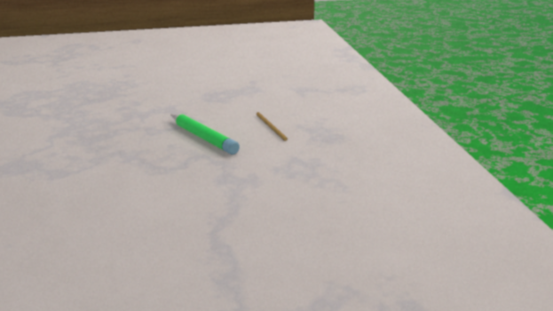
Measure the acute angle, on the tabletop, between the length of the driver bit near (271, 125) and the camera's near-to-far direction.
21°.
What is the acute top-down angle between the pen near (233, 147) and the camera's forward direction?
37°.
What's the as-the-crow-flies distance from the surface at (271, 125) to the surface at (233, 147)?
55 mm.
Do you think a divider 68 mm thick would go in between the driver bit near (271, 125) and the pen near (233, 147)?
No.
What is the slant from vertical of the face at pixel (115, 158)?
90°.
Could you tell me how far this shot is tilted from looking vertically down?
66°.
